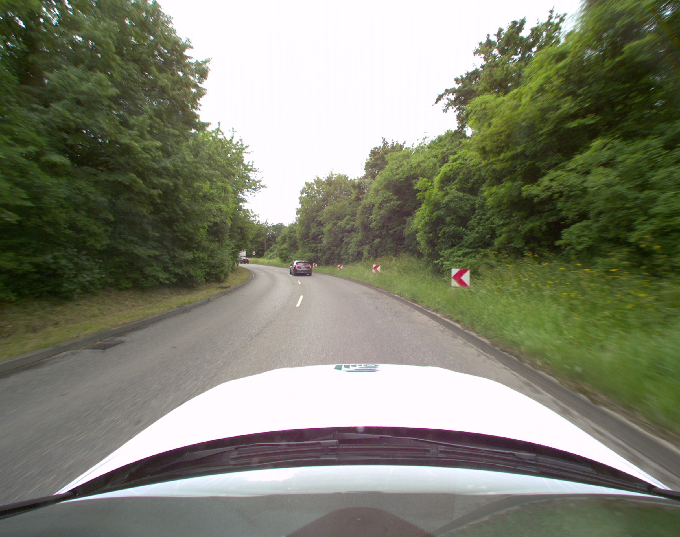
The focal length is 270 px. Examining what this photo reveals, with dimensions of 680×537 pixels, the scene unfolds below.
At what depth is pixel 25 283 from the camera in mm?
6727

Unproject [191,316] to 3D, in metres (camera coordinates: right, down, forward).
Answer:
(-4.29, 1.37, 8.22)

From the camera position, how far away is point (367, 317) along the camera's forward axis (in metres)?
7.40

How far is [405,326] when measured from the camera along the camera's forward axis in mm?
6281

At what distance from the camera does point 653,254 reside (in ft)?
14.4

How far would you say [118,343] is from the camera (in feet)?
18.6

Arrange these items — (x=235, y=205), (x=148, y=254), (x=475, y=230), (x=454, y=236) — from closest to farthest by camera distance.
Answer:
(x=148, y=254) < (x=475, y=230) < (x=454, y=236) < (x=235, y=205)

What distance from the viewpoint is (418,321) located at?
6.75 metres

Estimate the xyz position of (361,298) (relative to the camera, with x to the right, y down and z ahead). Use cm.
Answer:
(91, 122, 1118)

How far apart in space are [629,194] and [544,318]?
118 inches

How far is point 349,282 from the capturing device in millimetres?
18853

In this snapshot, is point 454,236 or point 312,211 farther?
point 312,211

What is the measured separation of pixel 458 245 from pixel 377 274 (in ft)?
15.5

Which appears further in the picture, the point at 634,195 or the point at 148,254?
the point at 148,254

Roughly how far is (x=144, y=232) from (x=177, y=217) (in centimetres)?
142

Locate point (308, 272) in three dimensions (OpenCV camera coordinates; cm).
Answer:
(-294, 39, 2680)

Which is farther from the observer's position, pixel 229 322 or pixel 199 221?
pixel 199 221

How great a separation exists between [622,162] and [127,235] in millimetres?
13216

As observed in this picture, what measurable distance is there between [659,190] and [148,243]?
13.8m

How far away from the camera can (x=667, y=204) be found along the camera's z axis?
4477mm

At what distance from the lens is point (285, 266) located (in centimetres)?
4827

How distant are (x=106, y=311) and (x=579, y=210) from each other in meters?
12.7

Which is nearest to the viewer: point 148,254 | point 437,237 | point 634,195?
point 634,195
